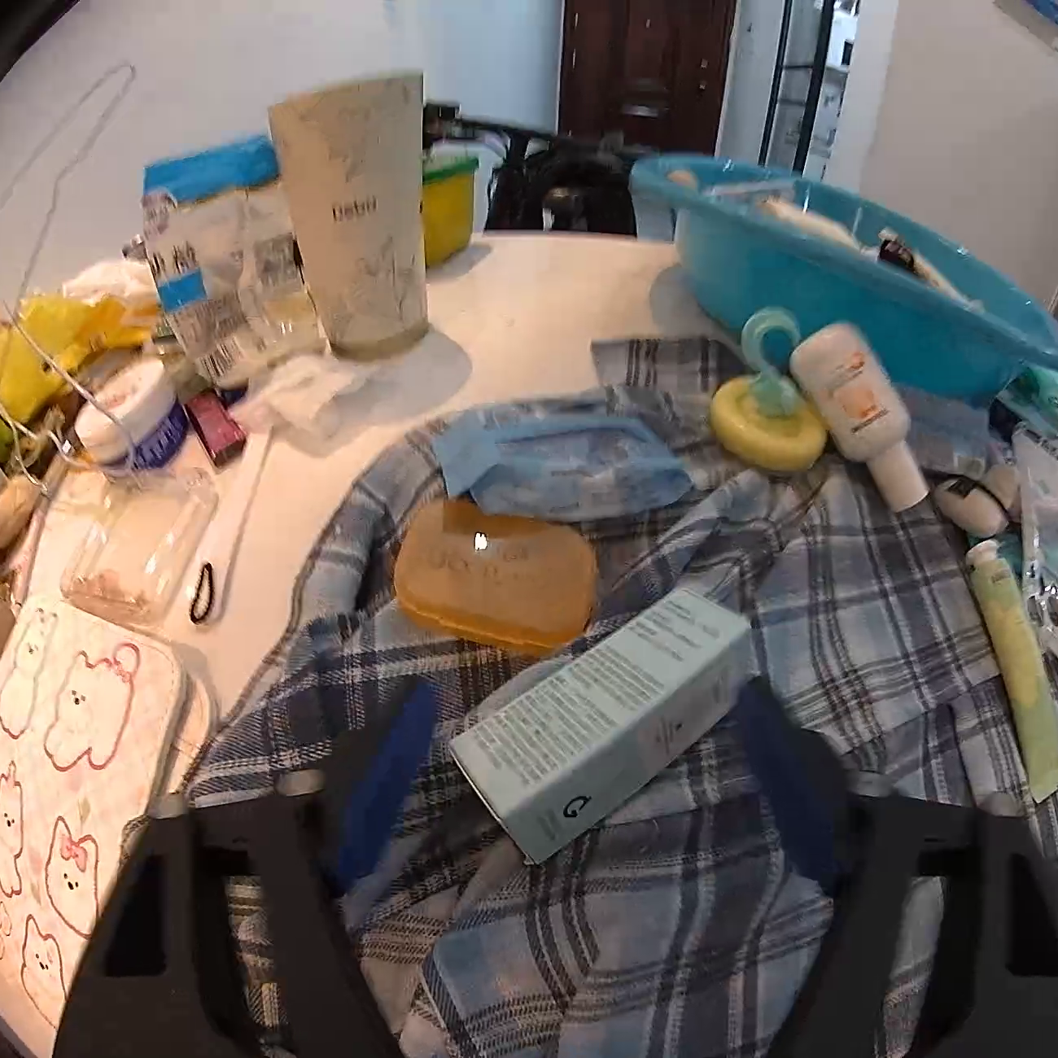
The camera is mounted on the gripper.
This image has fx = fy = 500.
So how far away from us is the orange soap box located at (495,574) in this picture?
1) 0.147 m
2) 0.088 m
1
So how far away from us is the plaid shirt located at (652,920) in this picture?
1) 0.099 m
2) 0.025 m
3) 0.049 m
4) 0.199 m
1
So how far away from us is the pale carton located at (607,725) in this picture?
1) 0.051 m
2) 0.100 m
2
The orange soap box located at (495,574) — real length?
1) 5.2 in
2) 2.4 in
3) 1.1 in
2
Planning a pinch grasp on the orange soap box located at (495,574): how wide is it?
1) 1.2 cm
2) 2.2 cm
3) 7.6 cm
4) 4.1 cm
4
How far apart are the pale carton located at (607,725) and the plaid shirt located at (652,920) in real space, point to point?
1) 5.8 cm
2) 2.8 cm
1
